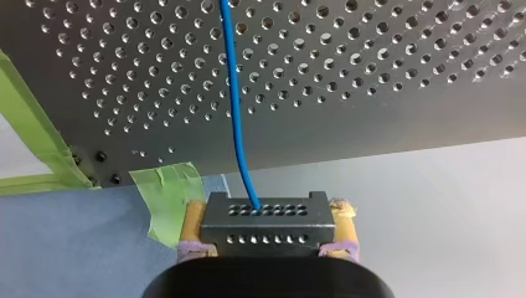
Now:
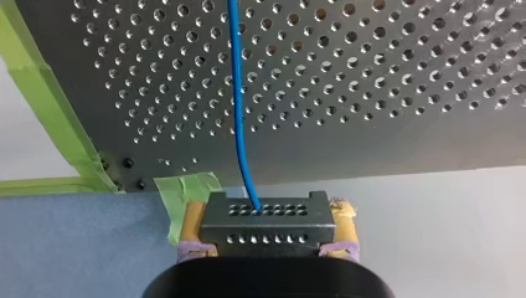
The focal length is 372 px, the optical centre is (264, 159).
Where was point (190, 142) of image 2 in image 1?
[164, 131]
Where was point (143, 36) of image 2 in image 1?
[105, 20]
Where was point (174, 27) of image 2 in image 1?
[136, 9]
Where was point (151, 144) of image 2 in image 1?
[124, 135]
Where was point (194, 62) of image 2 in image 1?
[161, 46]
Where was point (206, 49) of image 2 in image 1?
[172, 30]
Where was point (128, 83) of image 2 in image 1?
[93, 71]
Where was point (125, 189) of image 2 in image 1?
[101, 184]
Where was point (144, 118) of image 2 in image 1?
[113, 108]
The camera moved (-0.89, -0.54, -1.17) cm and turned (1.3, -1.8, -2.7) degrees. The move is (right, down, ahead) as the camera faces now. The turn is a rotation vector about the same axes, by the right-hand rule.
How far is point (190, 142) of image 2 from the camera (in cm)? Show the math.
Match in image 1: (164, 131)
Lens distortion: small
With the camera's turn undone = (164, 131) rotated by (-1.3, 1.8, 2.7) degrees = (178, 135)
Shift in x = 178 - 190 = -12 px
Pixels from centre = 178 - 264 = -86 px
Depth = (focal length * move right - pixels from centre * move ahead) / shift = (372 * (-0.89) - (-86) * (-1.17)) / (-12) = (-331.08 - 100.62) / (-12) = -431.7 / (-12) = 36.0 cm
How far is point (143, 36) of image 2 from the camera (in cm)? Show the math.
Match in image 1: (105, 20)
Lens distortion: small
With the camera's turn undone = (105, 20) rotated by (-1.3, 1.8, 2.7) degrees = (126, 24)
Shift in x = 126 - 143 = -17 px
Pixels from centre = 126 - 264 = -138 px
Depth = (focal length * move right - pixels from centre * move ahead) / shift = (372 * (-0.89) - (-138) * (-1.17)) / (-17) = (-331.08 - 161.46) / (-17) = -492.54 / (-17) = 29.0 cm
